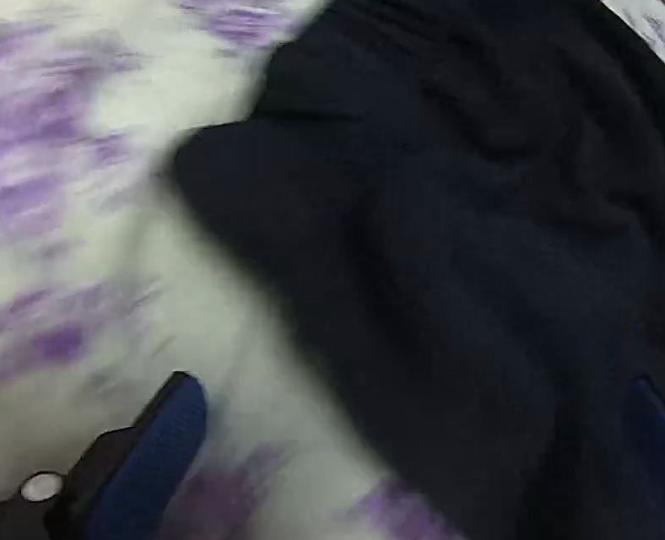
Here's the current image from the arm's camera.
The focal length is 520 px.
Please report the distance between the lens and the spot at (x=328, y=463). Answer in centimeters. Round it. Number only. 11
Estimate the true distance between the spot at (x=8, y=249) and the spot at (x=328, y=463). Answer in centimeters. Round it. Number only. 8
Which one is less deep in the scene, the spot at (x=68, y=455) or the spot at (x=350, y=16)? spot at (x=68, y=455)
How far back from the lens is the spot at (x=123, y=359) in centimeters? Round it. Number only. 10
Looking at this photo, what's the depth of the spot at (x=8, y=249) in centimeters? Round it. Number only. 9
What is the depth value of the spot at (x=160, y=149) in centimeters? Round it. Number only. 12
What's the straight distance from the spot at (x=123, y=359) over to the spot at (x=160, y=149) in centimeters? Round it. Number only. 5
